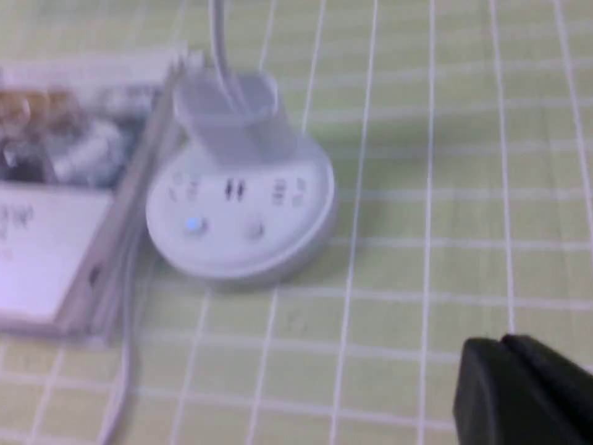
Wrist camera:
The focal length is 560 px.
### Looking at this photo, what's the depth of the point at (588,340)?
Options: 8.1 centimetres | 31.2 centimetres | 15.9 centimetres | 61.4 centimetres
31.2 centimetres

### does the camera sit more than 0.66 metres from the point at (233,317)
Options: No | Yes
No

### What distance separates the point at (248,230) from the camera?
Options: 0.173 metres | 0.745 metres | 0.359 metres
0.359 metres

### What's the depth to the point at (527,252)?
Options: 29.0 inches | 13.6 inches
13.6 inches

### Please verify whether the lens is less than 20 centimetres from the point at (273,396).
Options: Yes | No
No

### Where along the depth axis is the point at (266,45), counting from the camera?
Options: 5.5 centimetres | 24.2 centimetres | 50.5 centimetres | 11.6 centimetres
50.5 centimetres

